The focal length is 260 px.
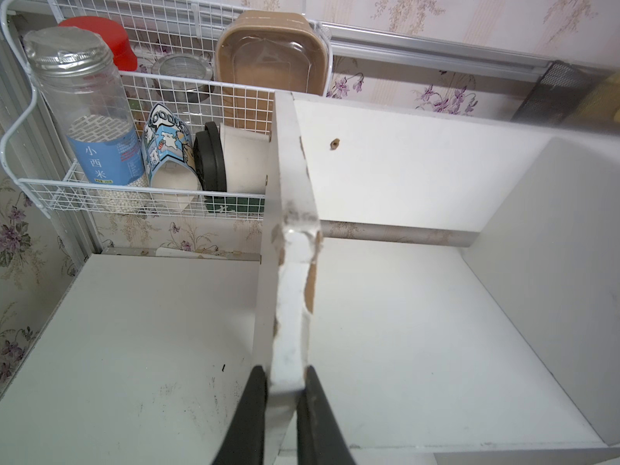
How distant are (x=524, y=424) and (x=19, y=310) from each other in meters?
0.59

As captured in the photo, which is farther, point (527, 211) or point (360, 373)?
point (527, 211)

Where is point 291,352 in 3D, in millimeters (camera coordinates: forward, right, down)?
(67, -5, 29)

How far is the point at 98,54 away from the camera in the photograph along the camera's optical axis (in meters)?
0.18

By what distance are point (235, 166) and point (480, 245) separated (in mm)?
232

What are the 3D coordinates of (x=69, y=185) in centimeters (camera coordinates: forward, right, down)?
(23.0, -23.3, -4.3)

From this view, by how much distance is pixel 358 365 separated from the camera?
0.511 feet

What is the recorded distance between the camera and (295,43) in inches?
10.16

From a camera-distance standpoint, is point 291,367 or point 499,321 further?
point 499,321

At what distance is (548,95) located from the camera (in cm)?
42.1

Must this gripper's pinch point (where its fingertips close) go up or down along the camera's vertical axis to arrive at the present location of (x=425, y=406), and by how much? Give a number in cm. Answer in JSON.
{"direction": "down", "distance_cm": 3.8}

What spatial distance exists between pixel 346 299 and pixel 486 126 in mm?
136

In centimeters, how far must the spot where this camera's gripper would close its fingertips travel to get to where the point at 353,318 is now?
9.0

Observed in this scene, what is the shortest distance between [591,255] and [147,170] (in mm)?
346

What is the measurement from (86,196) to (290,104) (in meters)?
0.26

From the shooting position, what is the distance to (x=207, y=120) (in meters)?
0.30

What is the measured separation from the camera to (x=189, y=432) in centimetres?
31.2

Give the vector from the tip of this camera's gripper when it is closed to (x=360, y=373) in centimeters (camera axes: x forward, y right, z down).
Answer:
(5.8, 3.7, 2.6)

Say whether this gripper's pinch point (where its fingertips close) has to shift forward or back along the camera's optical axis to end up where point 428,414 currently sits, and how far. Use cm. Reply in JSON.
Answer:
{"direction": "forward", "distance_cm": 5.0}

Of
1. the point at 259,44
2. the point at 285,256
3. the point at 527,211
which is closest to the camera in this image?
the point at 285,256

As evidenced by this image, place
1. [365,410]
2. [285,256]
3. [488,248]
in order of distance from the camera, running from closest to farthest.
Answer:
1. [285,256]
2. [365,410]
3. [488,248]

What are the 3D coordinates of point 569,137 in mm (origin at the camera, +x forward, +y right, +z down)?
(179, 161, -56)

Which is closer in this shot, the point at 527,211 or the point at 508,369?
the point at 508,369

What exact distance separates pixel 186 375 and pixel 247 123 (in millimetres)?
332

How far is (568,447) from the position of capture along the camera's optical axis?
149 mm

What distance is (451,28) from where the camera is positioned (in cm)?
39.4

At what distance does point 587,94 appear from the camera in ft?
1.37
